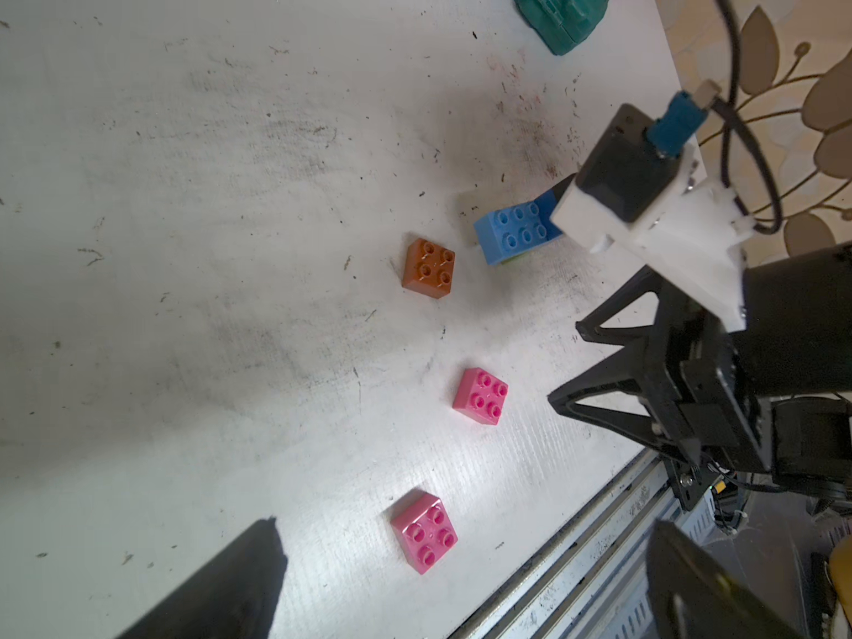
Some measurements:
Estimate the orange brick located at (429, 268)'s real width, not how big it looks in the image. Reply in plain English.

I'd put it at 36 mm.

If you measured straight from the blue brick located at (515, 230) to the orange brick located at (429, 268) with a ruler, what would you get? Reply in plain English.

Around 67 mm.

